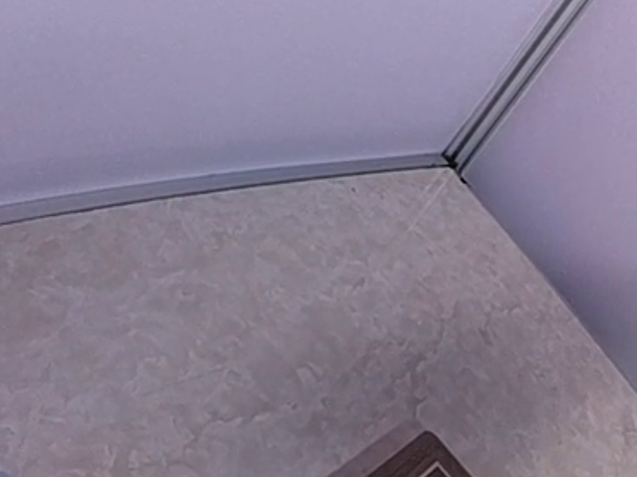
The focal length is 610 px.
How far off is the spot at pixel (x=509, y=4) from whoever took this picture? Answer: 0.659 m
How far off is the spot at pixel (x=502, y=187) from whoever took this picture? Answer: 0.839 m
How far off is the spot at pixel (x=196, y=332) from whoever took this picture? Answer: 0.448 m
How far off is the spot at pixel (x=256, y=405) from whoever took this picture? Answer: 0.425 m
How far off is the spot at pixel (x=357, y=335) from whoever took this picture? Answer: 0.517 m
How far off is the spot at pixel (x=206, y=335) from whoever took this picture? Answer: 0.450 m
